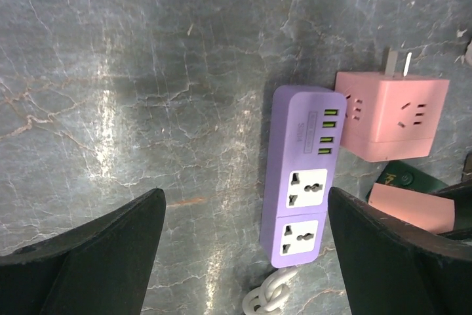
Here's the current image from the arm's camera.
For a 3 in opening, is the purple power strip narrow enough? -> yes
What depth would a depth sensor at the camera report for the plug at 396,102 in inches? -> 7.6 in
